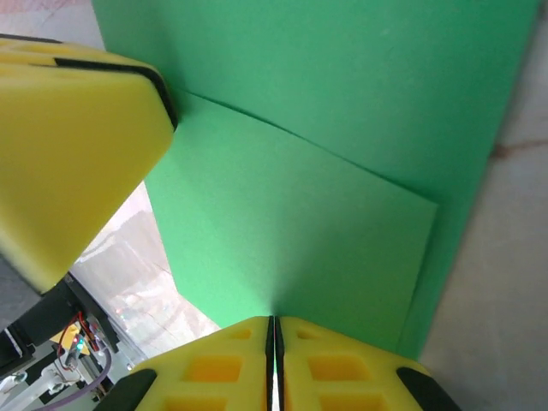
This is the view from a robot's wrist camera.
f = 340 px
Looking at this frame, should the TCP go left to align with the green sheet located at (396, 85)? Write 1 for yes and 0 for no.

0

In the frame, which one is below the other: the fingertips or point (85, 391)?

point (85, 391)

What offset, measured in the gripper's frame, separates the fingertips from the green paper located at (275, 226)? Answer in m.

0.000m left; 0.036m up; 0.003m back

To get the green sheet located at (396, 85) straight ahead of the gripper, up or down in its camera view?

up

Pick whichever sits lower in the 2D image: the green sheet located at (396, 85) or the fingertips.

the fingertips

